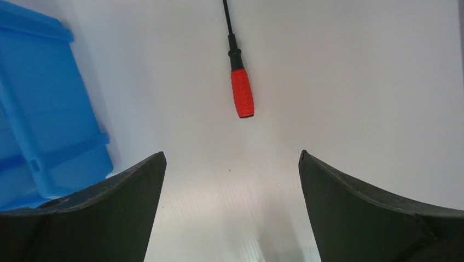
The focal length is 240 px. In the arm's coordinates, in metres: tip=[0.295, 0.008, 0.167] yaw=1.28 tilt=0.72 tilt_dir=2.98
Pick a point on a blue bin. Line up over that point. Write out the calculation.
Blue bin: at (55, 161)
Going straight down, the gripper lands at: (245, 122)
Error right in the image: about -0.182 m
Error up in the image: about -0.028 m
Image right, in the arm's axes = (cos(yaw), sin(yaw)) = (cos(1.28), sin(1.28)) = (0.287, 0.958)
Image up, in the arm's axes = (-sin(yaw), cos(yaw)) = (-0.958, 0.287)
Move = error right * image right + error up * image up = -0.182 * (0.287, 0.958) + (-0.028) * (-0.958, 0.287) = (-0.025, -0.182) m
Goal = tip + move = (0.295, 0.008) + (-0.025, -0.182) = (0.270, -0.174) m
Length of the move = sqrt((-0.025)^2 + (-0.182)^2) = 0.184 m
Already lined up (within 0.02 m)? 0.184 >= 0.02, so no
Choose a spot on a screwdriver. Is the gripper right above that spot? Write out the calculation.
Screwdriver: at (244, 101)
Going straight down, the gripper lands at: (245, 122)
Error right in the image: about 0.000 m
Error up in the image: about 0.028 m
Image right, in the arm's axes = (cos(yaw), sin(yaw)) = (cos(1.28), sin(1.28)) = (0.287, 0.958)
Image up, in the arm's axes = (-sin(yaw), cos(yaw)) = (-0.958, 0.287)
Move = error right * image right + error up * image up = 0.000 * (0.287, 0.958) + 0.028 * (-0.958, 0.287) = (-0.027, 0.008) m
Goal = tip + move = (0.295, 0.008) + (-0.027, 0.008) = (0.268, 0.016) m
Length of the move = sqrt((-0.027)^2 + 0.008^2) = 0.028 m
Lined up (within 0.02 m)? 0.028 >= 0.02, so no
